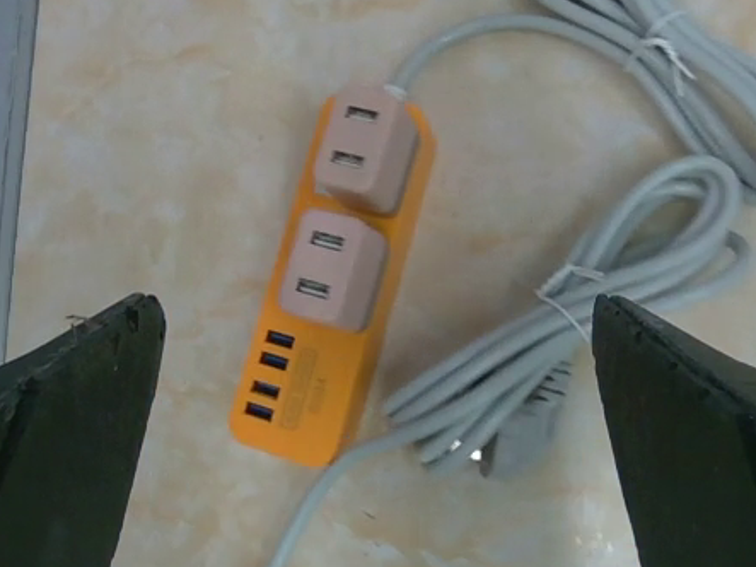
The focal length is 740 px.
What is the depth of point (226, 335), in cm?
35.0
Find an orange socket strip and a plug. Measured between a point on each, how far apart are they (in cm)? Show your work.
Orange socket strip: at (311, 361), depth ~ 30.6 cm
Plug: at (371, 134), depth ~ 27.2 cm
Gap across the image ~ 9.3 cm
Depth gap = 30.6 - 27.2 = 3.4 cm
Distance = sqrt(gap across the image**2 + depth gap**2) = sqrt(9.3**2 + 3.4**2) = 9.9 cm
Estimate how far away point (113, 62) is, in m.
0.392
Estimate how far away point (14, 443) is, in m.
0.089
